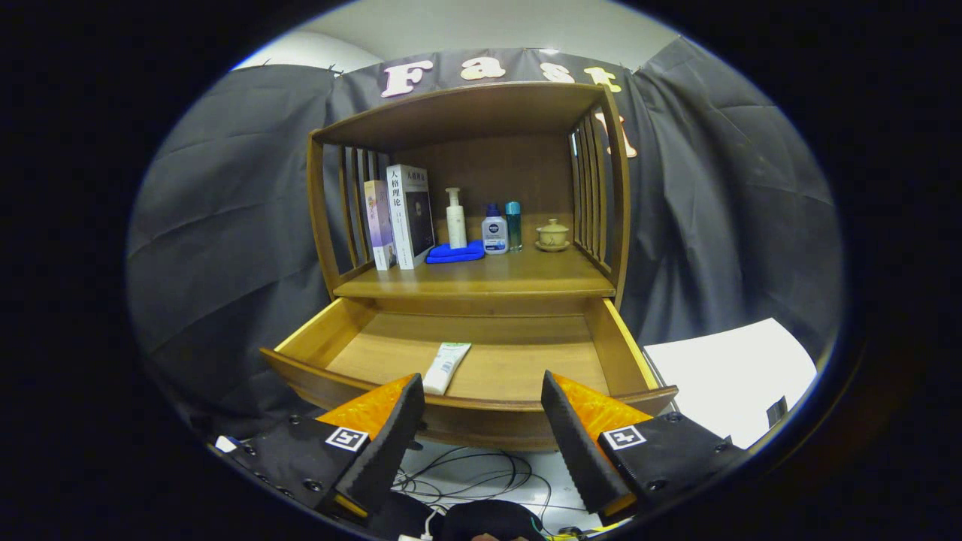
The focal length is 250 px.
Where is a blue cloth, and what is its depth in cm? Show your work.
Pixel: (446, 254)
Edges: (428, 255), (483, 249)
Apparent span = √((483 − 428)² + (255 − 249)²) = 55 px
Actual span ≈ 12.5 cm
Depth = focal length × actual span / apparent span = 250 × 12.5 / 55 = 56.8 cm
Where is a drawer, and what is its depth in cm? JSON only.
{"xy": [369, 343], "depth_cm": 43.5}
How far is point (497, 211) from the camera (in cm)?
55.3
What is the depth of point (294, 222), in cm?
72.0
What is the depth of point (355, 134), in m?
0.382
